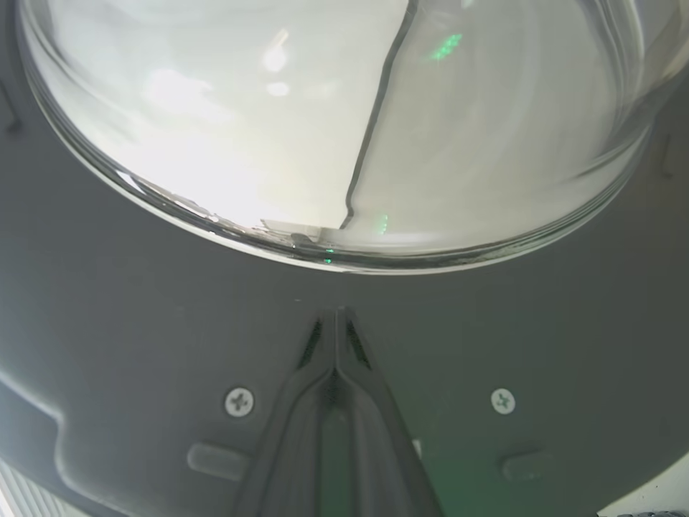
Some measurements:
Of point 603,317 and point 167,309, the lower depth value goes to point 167,309.
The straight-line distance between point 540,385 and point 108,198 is 15cm.
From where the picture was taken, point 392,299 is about 12cm away.
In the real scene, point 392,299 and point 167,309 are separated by 7cm, point to point.
